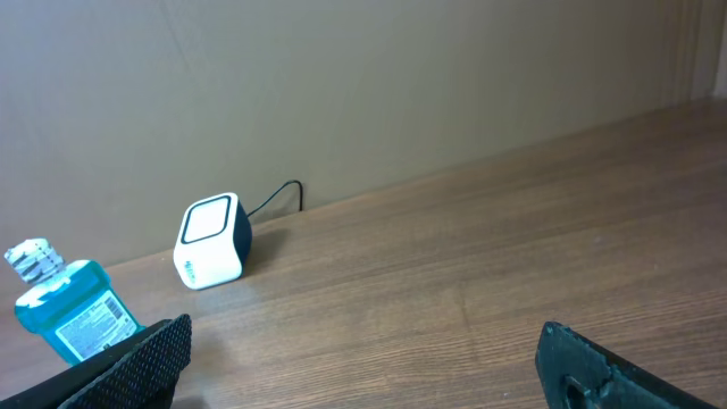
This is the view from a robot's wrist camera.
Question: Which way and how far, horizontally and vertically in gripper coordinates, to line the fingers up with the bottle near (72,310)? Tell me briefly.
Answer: Shift 27.4 centimetres to the left and 16.5 centimetres down.

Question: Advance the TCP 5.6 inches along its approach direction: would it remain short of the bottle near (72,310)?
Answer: Yes

